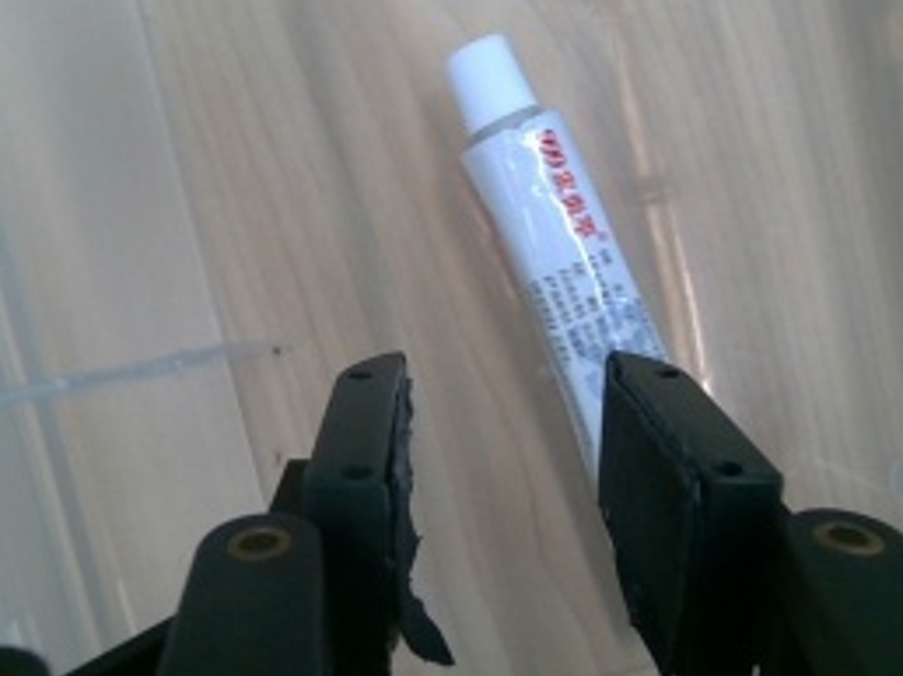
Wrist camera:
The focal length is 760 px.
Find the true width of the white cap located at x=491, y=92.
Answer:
Close to 1.3 cm.
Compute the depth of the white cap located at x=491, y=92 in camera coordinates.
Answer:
Somewhere near 14.4 cm.
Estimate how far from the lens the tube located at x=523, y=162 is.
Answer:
14.2 cm.
